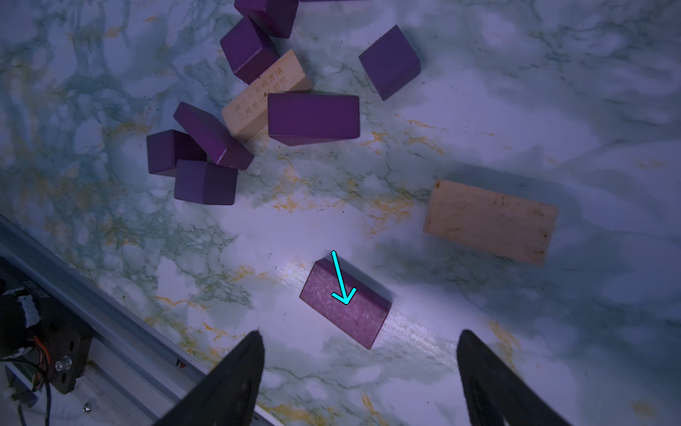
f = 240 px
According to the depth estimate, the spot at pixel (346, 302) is 0.161m from the camera.
